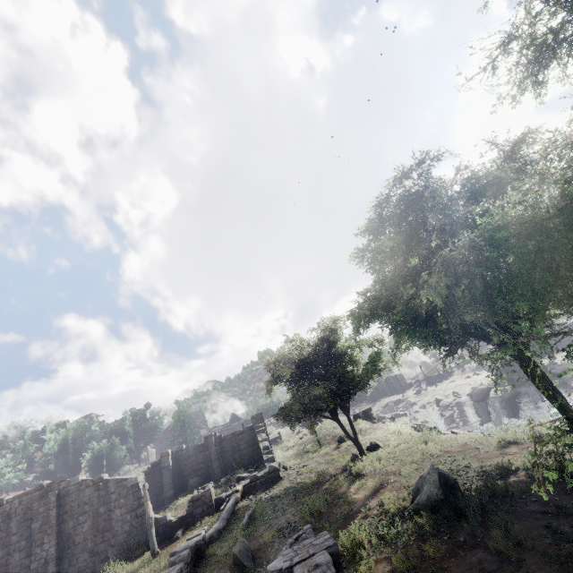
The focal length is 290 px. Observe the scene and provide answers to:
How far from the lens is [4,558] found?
17.3m

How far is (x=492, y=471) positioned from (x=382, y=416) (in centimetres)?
6656

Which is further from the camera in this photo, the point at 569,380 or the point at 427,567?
the point at 569,380

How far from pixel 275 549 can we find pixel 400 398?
7200 cm

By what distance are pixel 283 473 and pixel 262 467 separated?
1.94 m

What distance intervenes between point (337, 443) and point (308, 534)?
15.9 meters

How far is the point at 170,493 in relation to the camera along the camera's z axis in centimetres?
2555

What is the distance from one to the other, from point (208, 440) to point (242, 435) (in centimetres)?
339

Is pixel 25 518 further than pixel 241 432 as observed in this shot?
No

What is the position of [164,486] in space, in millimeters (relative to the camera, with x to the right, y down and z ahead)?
(-11124, 18214, 26078)

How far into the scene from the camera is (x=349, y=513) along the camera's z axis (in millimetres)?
11844

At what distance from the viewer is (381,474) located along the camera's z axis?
561 inches

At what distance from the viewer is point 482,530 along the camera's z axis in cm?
784

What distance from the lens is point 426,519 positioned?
29.6ft

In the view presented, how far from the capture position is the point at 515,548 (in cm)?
650

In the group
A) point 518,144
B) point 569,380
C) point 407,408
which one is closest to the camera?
point 518,144

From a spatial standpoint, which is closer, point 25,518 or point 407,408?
point 25,518

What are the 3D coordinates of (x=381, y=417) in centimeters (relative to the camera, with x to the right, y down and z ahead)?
(2344, 3225, 7044)

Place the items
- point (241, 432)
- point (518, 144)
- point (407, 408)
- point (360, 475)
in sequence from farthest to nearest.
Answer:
point (407, 408) → point (241, 432) → point (360, 475) → point (518, 144)

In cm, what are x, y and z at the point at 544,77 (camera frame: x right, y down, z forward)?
(407, -329, 451)

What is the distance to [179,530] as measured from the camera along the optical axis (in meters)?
17.4

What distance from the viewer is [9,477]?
6309 centimetres

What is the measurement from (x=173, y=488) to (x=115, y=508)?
8.43 meters
